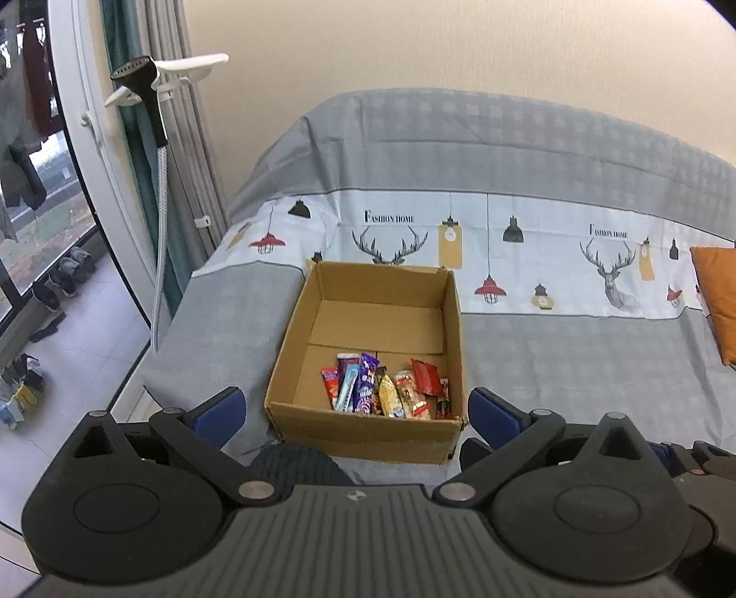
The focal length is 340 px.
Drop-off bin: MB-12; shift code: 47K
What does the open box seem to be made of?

Brown cardboard

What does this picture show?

A robot's gripper is in front of a box of packaged snacks on a covered sofa, with a garment steamer and a glass door to the left.

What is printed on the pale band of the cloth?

It has deer heads with antlers, hanging lamps and the words "Fashion Home".

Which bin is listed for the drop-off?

MB-12

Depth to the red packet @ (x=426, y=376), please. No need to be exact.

About 566 millimetres

